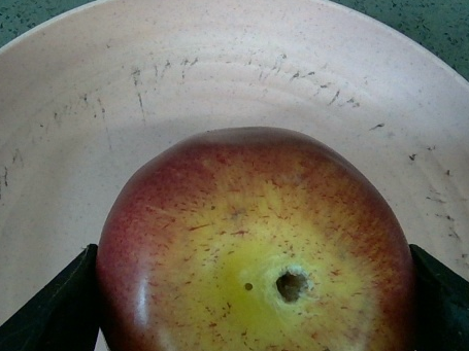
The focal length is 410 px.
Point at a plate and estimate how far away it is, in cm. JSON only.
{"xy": [7, 178], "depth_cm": 15.2}
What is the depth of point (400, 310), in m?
0.080
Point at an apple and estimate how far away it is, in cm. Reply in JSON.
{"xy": [255, 269], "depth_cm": 7.7}
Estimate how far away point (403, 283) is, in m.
0.082
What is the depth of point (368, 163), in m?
0.167
